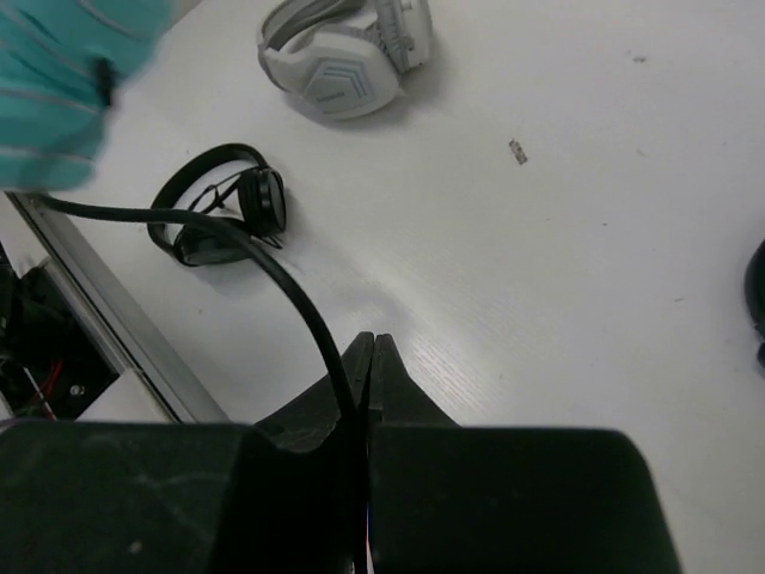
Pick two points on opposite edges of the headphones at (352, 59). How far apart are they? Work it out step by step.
Actual size ≈ 18.6 cm
Endpoints: (259, 59), (428, 59)
Size in pixels = 428 − 259 = 169 px
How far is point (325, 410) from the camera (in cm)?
8.5
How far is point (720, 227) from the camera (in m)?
0.405
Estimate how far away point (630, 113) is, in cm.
46.7
